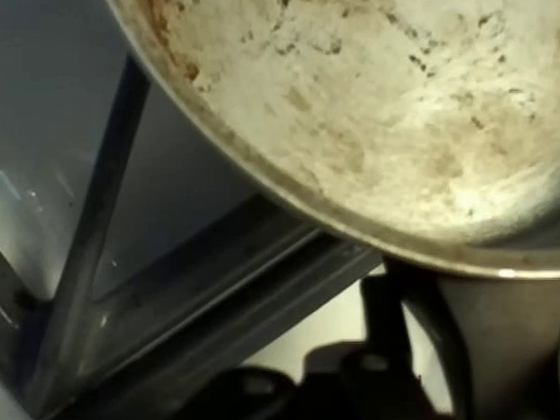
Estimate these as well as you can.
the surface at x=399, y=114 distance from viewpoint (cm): 19
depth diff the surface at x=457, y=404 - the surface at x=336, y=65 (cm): -5
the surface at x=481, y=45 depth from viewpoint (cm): 19
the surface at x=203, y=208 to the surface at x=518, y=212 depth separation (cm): 5
